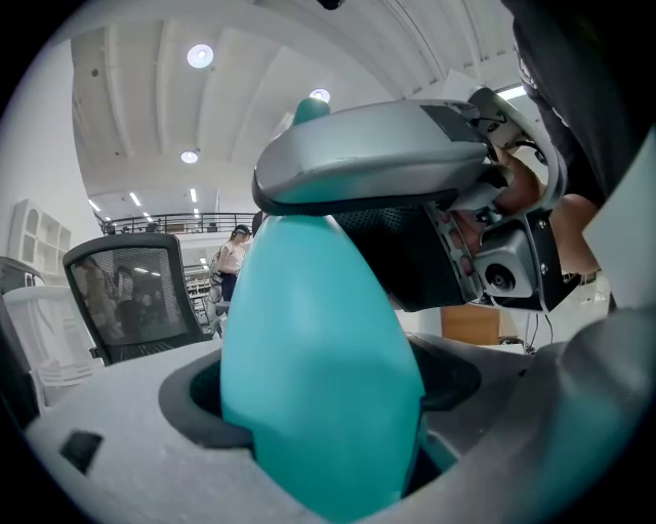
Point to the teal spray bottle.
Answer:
(317, 358)

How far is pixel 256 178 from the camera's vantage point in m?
0.052

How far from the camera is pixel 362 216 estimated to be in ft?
0.317

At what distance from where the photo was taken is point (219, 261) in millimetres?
1399
